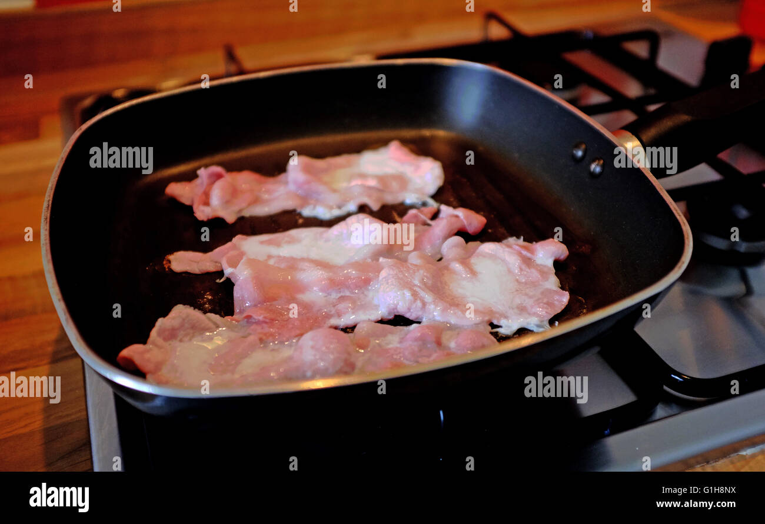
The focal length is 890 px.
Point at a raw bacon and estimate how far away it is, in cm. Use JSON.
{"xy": [285, 360], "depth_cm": 36.9}
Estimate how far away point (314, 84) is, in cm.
50.3
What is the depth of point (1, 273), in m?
0.445
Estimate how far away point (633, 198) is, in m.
0.420
